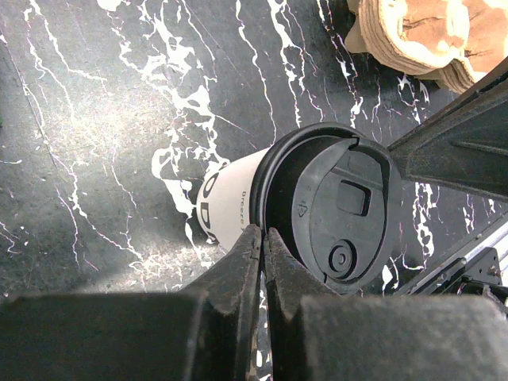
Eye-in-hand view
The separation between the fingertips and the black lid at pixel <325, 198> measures 32 mm.
